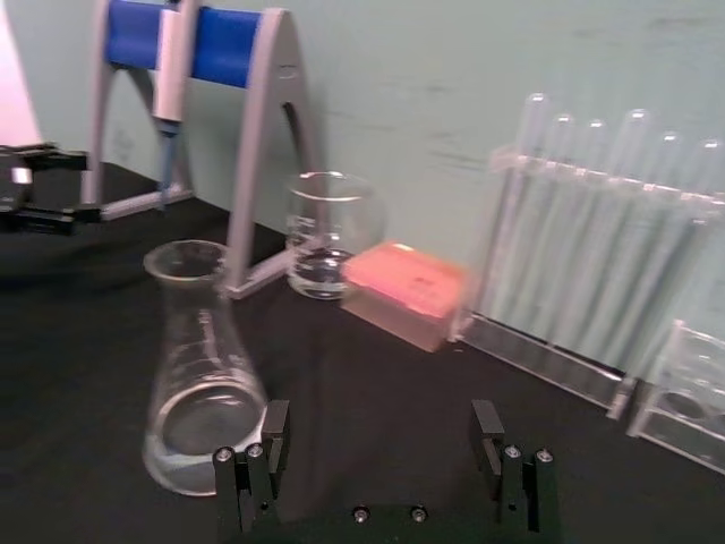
At which pixel can you see the flask, and how far away, in mm?
(204,373), 253 mm
